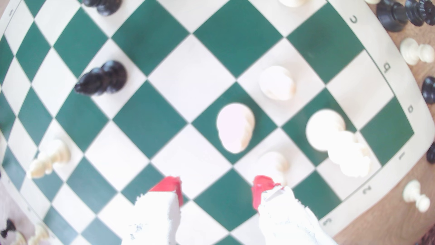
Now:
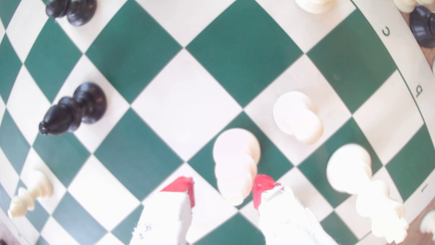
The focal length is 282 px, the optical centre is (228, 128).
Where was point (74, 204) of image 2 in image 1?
[89, 168]
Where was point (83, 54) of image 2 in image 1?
[110, 38]
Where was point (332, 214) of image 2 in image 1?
[314, 173]
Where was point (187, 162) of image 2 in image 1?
[191, 123]
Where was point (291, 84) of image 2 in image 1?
[274, 60]
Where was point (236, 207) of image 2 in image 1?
[230, 162]
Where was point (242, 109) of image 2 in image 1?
[236, 79]
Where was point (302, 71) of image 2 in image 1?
[282, 51]
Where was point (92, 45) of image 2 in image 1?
[117, 31]
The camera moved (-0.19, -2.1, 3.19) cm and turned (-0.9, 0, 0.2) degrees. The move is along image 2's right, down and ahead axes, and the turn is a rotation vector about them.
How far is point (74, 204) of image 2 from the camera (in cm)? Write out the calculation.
Same point in image 1: (89, 168)
Lens distortion: too large to triangulate
Depth: about 14.2 cm
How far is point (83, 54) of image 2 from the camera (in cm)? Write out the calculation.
Same point in image 1: (110, 38)
Lens distortion: too large to triangulate
Depth: about 11.5 cm
